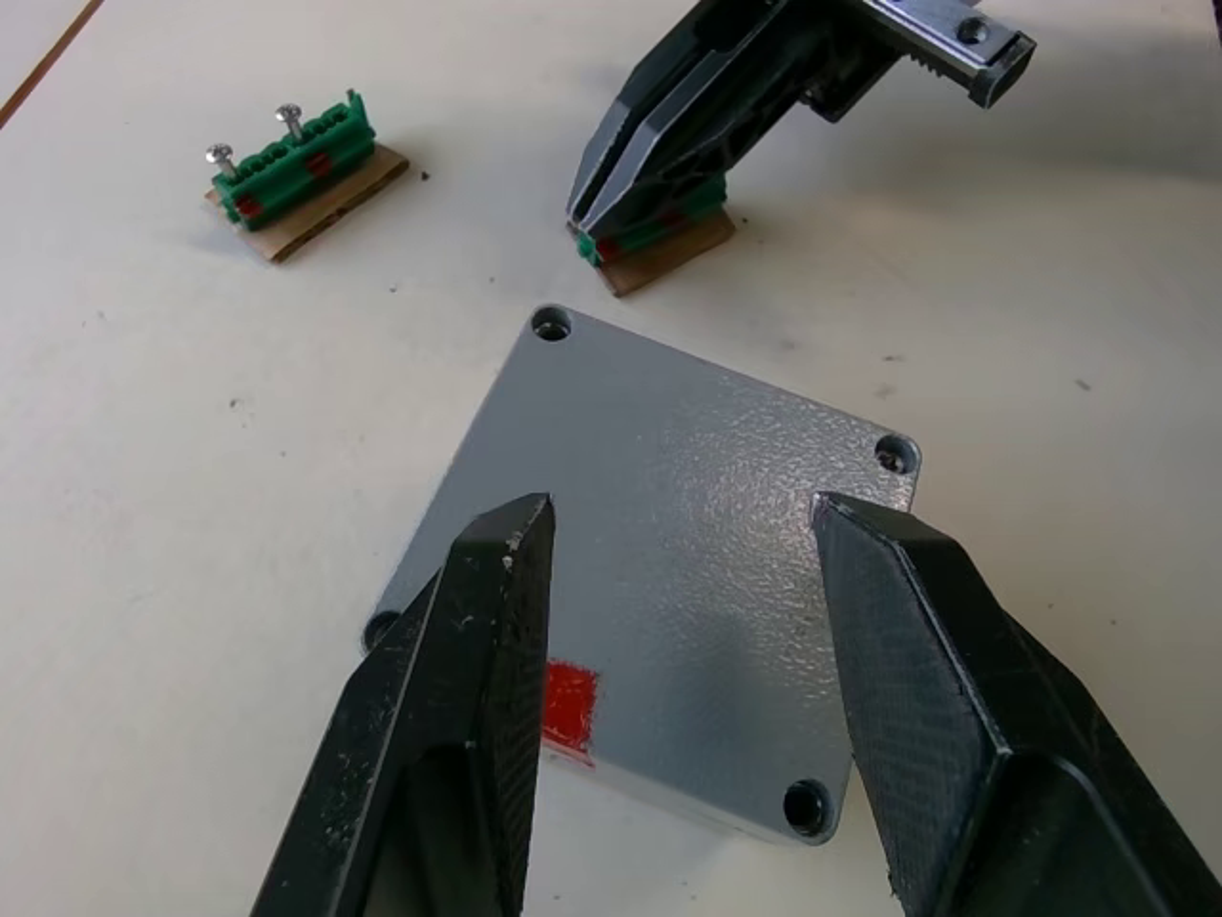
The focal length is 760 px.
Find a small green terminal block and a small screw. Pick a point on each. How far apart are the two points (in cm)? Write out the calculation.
Small green terminal block: pixel (325, 148), depth ≈ 20.7 cm
Small screw: pixel (218, 153), depth ≈ 19.0 cm
Gap across the image ≈ 2.3 cm
Depth gap = 20.7 - 19.0 = 1.7 cm
Straight-line distance = √(gap across the image² + depth gap²) = √(2.3² + 1.7²) = 2.9 cm
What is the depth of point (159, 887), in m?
0.14
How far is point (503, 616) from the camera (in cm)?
6.8
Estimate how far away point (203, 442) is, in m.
0.18
